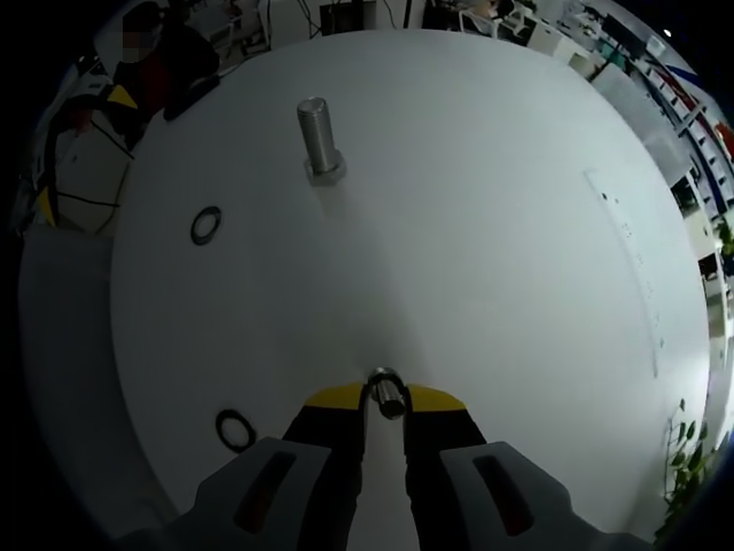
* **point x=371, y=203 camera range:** 6.7 inches.
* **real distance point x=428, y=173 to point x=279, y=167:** 4.9 inches.
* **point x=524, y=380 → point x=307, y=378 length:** 5.8 inches.
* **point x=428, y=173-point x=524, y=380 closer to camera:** Point x=524, y=380.
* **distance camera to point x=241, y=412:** 5.1 inches.
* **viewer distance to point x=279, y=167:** 7.0 inches.
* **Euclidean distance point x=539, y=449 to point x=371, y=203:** 9.2 inches.
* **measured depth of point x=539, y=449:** 4.9 inches.
